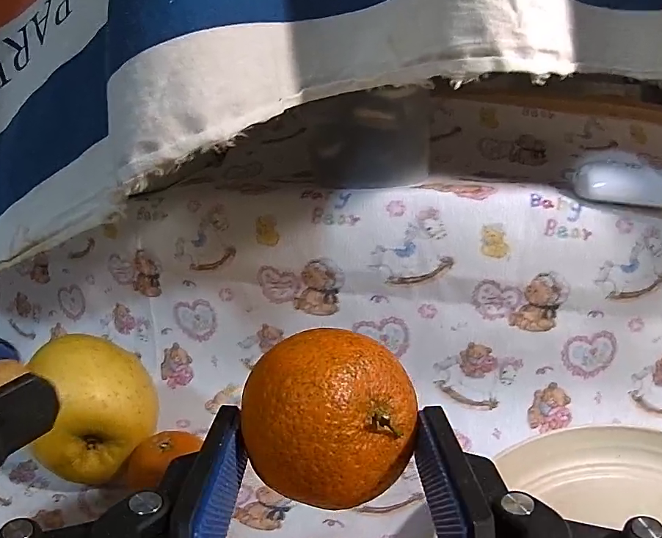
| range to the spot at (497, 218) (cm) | 23.2 |
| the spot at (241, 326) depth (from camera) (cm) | 29.8 |
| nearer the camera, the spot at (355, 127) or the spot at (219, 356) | spot at (355, 127) |
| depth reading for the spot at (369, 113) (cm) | 25.0 |
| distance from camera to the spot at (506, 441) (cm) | 24.6 |
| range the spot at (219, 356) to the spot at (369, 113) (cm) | 19.2 |
